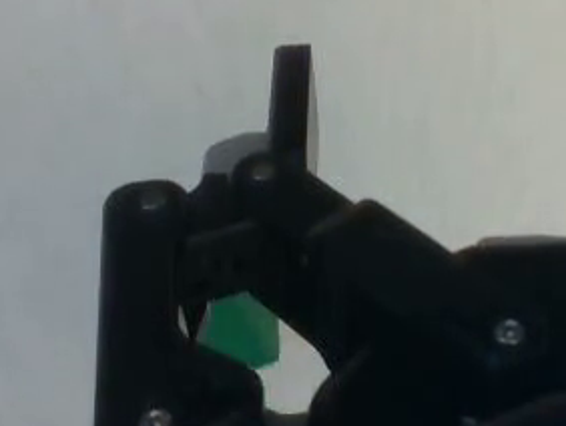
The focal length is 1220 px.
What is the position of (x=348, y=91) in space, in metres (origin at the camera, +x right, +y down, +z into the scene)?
(0.030, -0.056, 0.563)

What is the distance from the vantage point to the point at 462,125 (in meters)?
0.577

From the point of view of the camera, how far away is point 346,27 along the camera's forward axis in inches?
21.34

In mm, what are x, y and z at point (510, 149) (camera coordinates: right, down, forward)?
(111, -31, 587)

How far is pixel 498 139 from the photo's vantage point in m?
0.584

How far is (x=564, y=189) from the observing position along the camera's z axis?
604 mm

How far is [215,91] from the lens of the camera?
1.838 feet

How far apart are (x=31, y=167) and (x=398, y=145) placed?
172 mm

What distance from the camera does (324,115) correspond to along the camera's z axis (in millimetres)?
570

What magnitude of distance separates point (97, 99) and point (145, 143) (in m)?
0.031

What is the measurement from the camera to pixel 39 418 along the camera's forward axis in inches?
26.98

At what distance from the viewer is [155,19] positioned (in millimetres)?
536

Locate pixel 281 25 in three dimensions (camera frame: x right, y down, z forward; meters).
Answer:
(0.000, -0.083, 0.540)

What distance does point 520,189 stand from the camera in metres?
0.603
